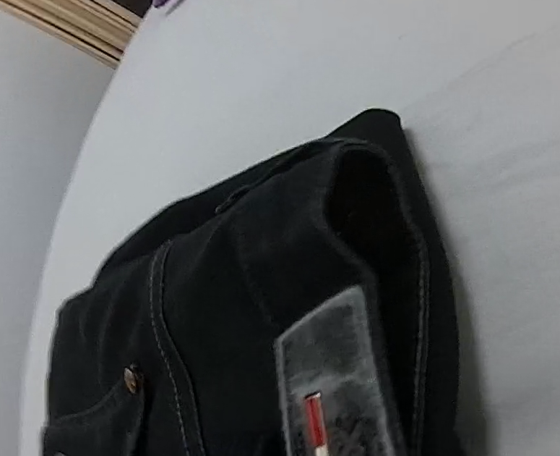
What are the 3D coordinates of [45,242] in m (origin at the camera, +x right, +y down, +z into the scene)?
(-0.765, 0.009, 1.313)

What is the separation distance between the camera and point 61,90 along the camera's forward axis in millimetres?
1675

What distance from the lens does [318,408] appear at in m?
0.10

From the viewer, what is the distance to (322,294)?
4.29 inches

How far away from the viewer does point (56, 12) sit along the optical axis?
1.67 meters

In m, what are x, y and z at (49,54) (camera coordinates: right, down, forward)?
(-1.036, -0.819, 1.706)

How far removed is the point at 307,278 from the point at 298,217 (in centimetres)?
1.6

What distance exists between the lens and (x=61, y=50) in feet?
5.82

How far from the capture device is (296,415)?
102 mm

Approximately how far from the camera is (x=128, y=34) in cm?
189.0

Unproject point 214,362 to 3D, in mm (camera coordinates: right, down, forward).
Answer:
(-21, 41, 132)

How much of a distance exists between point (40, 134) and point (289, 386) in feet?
5.62

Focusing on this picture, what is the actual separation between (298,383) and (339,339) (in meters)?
0.02

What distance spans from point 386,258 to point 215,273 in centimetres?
5.5

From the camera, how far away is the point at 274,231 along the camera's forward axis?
0.12 m

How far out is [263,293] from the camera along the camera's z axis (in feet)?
0.40
